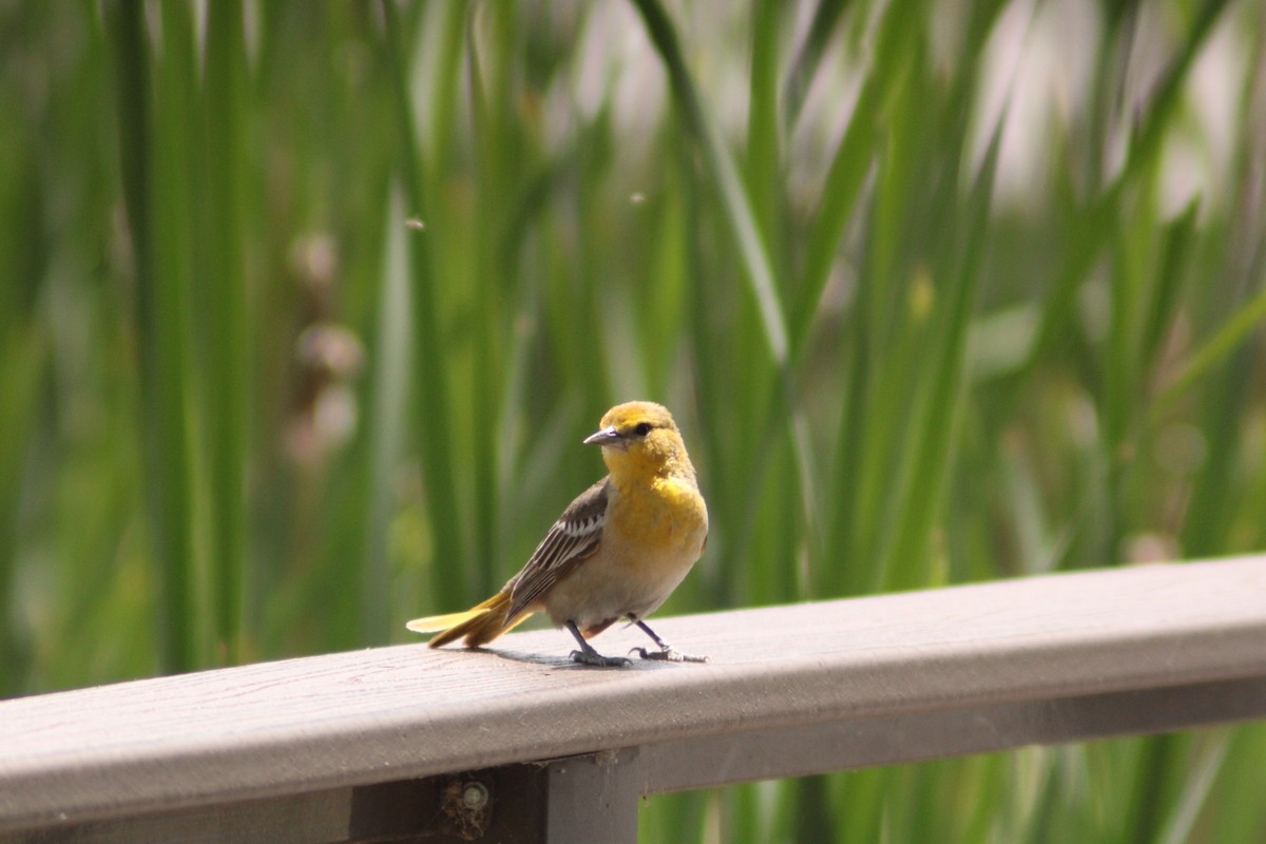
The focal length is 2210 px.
1. From the camera, how far is the bird located at (x=603, y=545)?
(A) 62 centimeters (B) 165 centimeters (C) 101 centimeters (D) 38 centimeters
(C)
2. Is the point at (x=216, y=600) in excess of 50 centimeters from the lens?
(A) No (B) Yes
(B)
3. So is the point at (x=928, y=671) further from the camera than 54 centimeters, would you say?
(A) No (B) Yes
(B)
4. Need depth of the point at (x=232, y=151) from the camera.
(A) 139 centimeters (B) 95 centimeters
(B)
5. So how far away from us is the point at (x=211, y=440) in this picture?
(A) 96 centimeters (B) 419 centimeters (C) 201 centimeters (D) 46 centimeters
(A)
6. Please estimate how far the bird located at (x=603, y=545) lies from the point at (x=216, y=600).
(A) 30 centimeters (B) 52 centimeters (C) 18 centimeters (D) 10 centimeters
(C)
